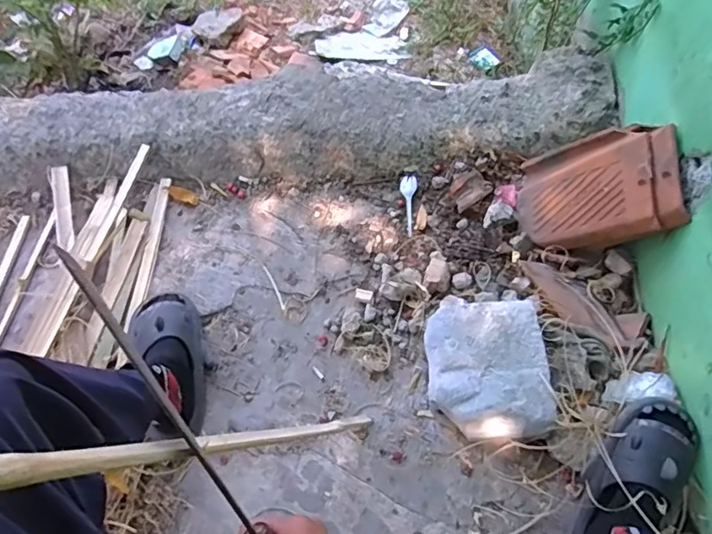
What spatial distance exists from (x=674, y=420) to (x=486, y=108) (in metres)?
0.757

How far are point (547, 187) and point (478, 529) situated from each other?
0.681m

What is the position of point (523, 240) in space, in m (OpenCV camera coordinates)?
(0.346, -0.054, 1.085)

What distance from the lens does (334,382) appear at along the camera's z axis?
997 millimetres

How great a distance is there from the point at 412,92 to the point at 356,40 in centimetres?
104.4

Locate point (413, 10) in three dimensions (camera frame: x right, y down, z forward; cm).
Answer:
(24.2, -107.0, 219.6)

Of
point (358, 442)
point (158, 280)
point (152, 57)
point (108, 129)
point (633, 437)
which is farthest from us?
point (152, 57)

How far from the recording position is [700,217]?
2.812ft

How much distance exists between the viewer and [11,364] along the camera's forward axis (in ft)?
1.613

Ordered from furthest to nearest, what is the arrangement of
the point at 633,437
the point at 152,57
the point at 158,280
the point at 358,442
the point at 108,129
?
the point at 152,57 > the point at 108,129 > the point at 158,280 > the point at 358,442 > the point at 633,437

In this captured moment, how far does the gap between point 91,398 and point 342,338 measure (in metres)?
0.502

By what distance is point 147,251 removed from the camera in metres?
1.125

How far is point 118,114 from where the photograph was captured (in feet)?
4.002

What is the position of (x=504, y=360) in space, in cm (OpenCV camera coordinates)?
(25.5, 16.0, 90.2)

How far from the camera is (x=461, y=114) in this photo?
3.988 feet

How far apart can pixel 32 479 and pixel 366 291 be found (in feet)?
2.724

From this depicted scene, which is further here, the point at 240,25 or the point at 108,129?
the point at 240,25

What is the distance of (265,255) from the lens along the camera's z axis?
3.724 ft

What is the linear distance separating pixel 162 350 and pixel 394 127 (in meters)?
0.697

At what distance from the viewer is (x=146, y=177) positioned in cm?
120.9

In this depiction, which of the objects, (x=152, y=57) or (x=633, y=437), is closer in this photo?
(x=633, y=437)

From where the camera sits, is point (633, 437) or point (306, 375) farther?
point (306, 375)

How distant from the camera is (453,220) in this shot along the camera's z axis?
3.772ft
